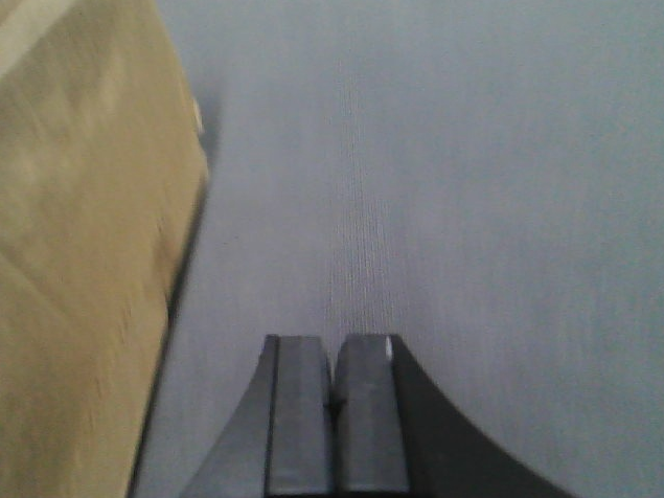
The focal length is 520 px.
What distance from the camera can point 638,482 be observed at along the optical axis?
0.893 feet

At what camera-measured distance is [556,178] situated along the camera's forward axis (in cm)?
42.0

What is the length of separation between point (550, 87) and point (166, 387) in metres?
0.430

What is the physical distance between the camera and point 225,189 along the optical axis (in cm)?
45.8

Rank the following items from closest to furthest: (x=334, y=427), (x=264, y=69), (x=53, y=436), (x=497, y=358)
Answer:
1. (x=334, y=427)
2. (x=53, y=436)
3. (x=497, y=358)
4. (x=264, y=69)

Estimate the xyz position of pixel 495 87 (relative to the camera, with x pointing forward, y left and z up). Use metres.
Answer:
(0.506, -0.160, 0.159)

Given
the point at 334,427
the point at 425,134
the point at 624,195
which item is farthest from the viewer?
the point at 425,134

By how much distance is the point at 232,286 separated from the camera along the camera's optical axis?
0.395m

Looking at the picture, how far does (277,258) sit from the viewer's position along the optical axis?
0.407 meters

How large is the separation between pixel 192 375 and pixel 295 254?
118 millimetres

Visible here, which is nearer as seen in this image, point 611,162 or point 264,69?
point 611,162

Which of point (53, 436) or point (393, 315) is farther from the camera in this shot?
point (393, 315)

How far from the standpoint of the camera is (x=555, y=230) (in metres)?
0.387

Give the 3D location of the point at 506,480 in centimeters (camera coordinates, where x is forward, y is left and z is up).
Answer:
(7.1, -2.3, -3.1)

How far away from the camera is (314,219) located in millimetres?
426

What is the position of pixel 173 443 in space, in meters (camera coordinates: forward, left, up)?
(0.312, 0.094, -0.115)

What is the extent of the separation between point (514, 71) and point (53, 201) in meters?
0.456

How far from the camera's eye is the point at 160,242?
347mm

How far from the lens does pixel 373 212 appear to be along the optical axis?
418 millimetres

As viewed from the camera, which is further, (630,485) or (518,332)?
(518,332)

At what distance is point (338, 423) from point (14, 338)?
0.148 meters

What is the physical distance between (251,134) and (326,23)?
216mm

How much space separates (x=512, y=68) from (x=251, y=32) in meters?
0.314
